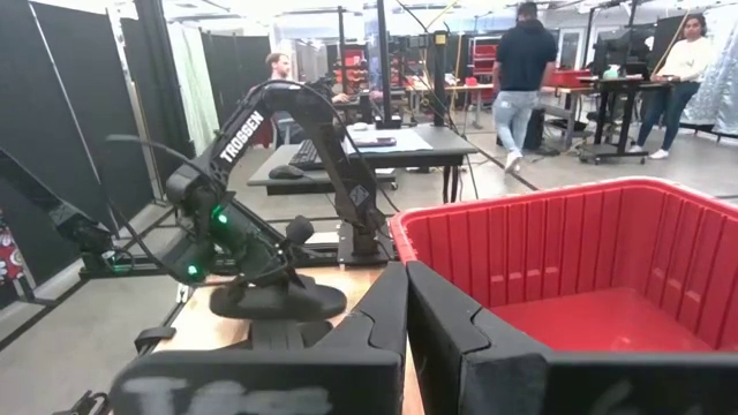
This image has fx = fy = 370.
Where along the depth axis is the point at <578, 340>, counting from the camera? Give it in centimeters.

57 centimeters.

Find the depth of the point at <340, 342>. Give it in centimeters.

6 centimeters.

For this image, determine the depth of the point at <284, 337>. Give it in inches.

22 inches.

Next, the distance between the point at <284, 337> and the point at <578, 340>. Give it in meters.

0.45 meters.

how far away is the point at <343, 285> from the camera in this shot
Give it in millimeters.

771 millimeters.

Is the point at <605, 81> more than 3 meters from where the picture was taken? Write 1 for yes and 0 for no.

1

